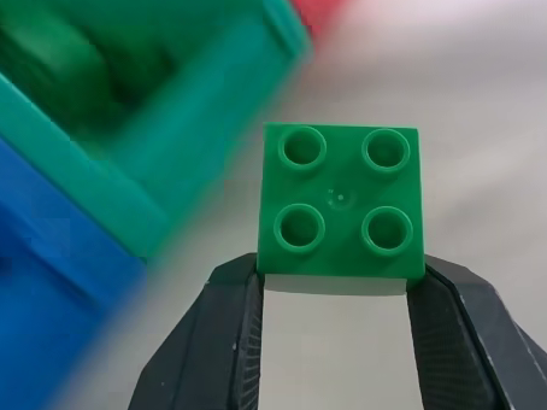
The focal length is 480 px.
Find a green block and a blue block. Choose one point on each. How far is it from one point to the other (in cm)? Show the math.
Green block: at (342, 183), depth ~ 9.3 cm
Blue block: at (21, 279), depth ~ 12.4 cm
Difference in the image plane ~ 8.5 cm
Depth difference = 12.4 - 9.3 = 3.1 cm
Distance = sqrt(difference in the image plane**2 + depth difference**2) = sqrt(8.5**2 + 3.1**2) = 9.0 cm
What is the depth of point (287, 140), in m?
0.095
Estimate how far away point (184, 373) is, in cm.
6.5
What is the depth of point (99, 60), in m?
0.201
